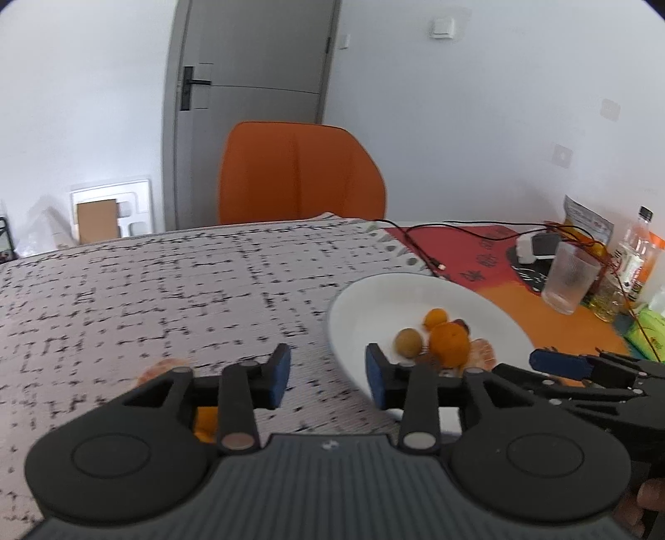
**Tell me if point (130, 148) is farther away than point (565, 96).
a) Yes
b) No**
a

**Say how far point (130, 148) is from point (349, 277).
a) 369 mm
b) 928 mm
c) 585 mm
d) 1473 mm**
d

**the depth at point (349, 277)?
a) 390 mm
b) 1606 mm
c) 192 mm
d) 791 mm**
a

